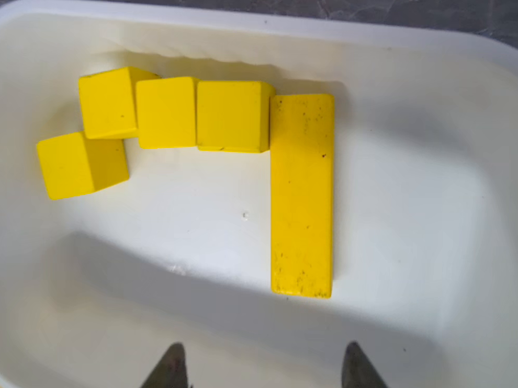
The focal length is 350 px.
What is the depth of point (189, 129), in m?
0.162
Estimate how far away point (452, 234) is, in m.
0.166
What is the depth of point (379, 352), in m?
0.181
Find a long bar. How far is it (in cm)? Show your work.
Location: (301, 192)
Edge pixels: (300, 295), (302, 94)
Span in pixels = √((302 − 300)² + (295 − 94)²) = 201 px
True span ≈ 9.0 cm
Distance from the camera = focal length × true span / span in pixels = 350 × 9.0 / 201 = 15.7 cm
